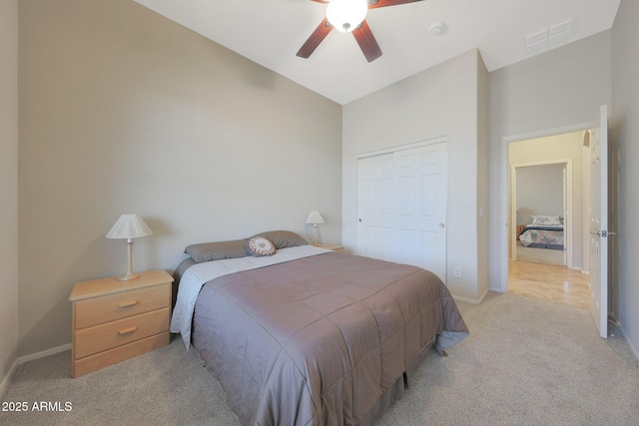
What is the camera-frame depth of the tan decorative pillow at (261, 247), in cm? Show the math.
Edge pixels: (247, 247), (275, 247)
Actual span parallel to the image plane ≈ 30.0 cm
Span in pixels = 275 - 247 = 28 px
Focal length ≈ 230 px
Distance from the camera = focal length · actual span / span in pixels = 230 · 30.0 / 28 = 246.4 cm
